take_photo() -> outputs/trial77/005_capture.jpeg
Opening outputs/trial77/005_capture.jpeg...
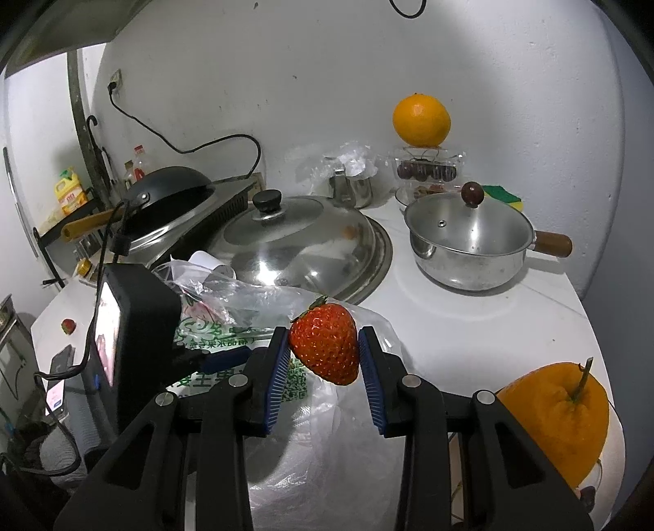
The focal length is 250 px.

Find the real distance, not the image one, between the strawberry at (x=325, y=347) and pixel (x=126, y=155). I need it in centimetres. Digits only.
109.3

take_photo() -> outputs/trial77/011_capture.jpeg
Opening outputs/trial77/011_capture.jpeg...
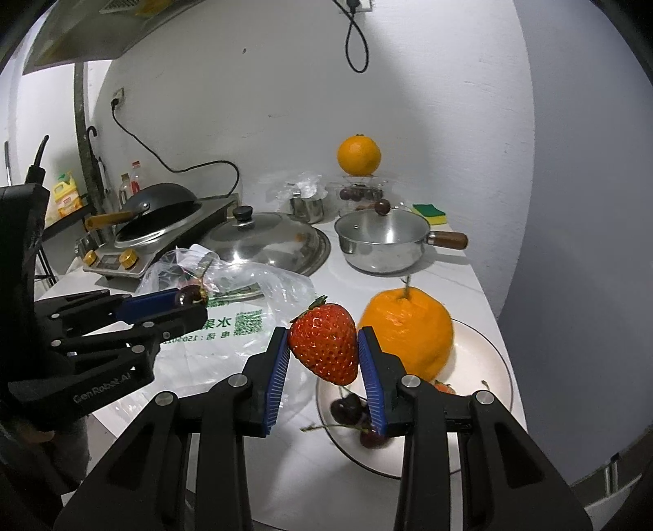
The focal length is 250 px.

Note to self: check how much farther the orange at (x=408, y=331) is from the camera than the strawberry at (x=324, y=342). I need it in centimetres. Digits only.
7.2

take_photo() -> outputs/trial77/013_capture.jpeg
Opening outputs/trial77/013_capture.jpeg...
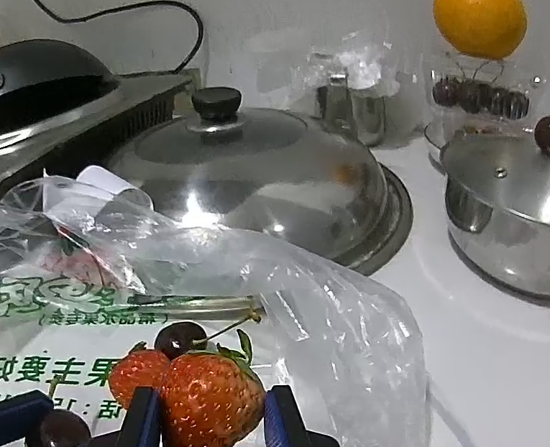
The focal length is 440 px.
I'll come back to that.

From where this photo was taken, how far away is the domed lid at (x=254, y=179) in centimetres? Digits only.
32.3

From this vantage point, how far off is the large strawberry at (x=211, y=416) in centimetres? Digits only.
10.6

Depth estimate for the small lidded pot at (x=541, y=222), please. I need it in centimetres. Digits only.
22.9

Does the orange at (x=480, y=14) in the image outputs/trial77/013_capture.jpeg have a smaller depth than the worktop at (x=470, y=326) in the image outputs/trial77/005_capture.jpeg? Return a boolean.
false

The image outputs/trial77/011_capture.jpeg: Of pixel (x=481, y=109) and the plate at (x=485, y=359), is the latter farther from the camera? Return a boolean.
false

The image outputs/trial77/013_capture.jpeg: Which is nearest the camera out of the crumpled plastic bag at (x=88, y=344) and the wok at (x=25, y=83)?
crumpled plastic bag

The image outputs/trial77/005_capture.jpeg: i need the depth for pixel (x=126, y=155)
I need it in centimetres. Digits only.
70.0

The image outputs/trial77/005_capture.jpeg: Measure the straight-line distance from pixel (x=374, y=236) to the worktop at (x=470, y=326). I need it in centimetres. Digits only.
18.2

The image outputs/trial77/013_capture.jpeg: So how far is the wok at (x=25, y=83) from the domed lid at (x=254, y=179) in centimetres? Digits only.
36.9

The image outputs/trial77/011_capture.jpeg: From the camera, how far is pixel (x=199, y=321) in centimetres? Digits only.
15.5

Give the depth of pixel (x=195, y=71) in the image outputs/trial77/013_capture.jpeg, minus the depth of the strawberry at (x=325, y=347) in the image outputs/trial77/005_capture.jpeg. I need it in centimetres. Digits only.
53.8

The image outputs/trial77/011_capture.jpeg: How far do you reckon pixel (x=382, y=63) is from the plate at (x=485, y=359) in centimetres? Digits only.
66.1

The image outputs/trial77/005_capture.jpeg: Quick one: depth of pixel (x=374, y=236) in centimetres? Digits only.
34.7

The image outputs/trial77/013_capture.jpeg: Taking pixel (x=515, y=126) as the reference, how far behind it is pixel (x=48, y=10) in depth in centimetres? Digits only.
31.0

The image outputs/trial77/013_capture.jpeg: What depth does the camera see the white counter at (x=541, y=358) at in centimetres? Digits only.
22.2

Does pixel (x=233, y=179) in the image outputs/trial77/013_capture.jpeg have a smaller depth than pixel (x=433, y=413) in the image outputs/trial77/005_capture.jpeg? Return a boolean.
false

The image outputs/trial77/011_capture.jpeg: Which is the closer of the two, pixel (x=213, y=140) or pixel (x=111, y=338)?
pixel (x=111, y=338)

